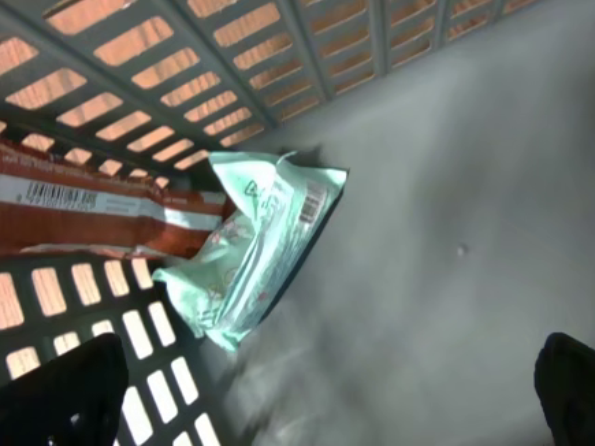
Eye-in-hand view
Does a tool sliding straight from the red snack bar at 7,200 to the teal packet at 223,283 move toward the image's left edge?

No

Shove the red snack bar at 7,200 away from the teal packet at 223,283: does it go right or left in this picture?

Left

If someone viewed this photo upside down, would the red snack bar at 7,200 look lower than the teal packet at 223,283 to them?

Yes

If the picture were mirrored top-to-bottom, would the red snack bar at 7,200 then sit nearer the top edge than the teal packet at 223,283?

No

